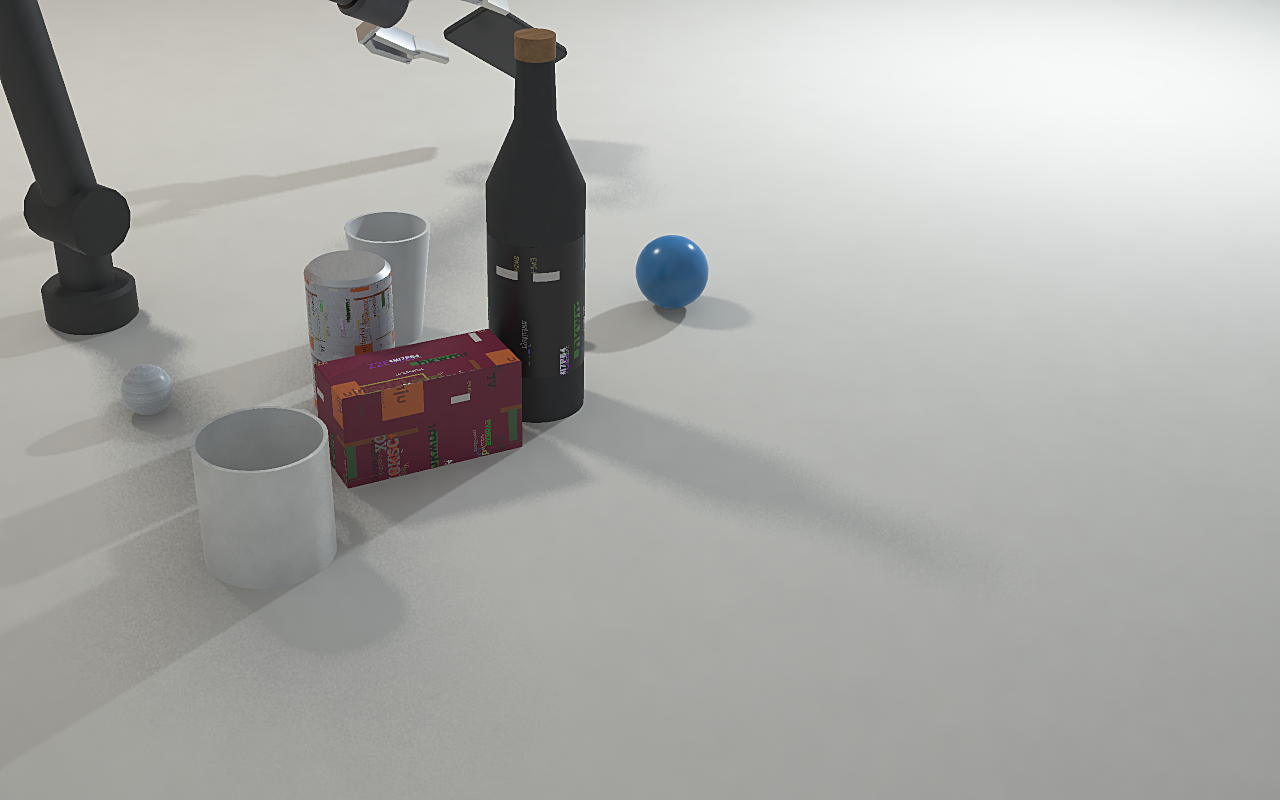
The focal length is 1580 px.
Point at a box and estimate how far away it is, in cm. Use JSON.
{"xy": [420, 406], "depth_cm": 115.3}
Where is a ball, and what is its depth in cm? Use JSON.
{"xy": [146, 389], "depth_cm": 121.9}
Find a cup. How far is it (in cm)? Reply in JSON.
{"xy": [401, 261], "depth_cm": 131.6}
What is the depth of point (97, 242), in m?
1.33
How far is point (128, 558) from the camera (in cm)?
107.0
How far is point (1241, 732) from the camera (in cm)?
94.1
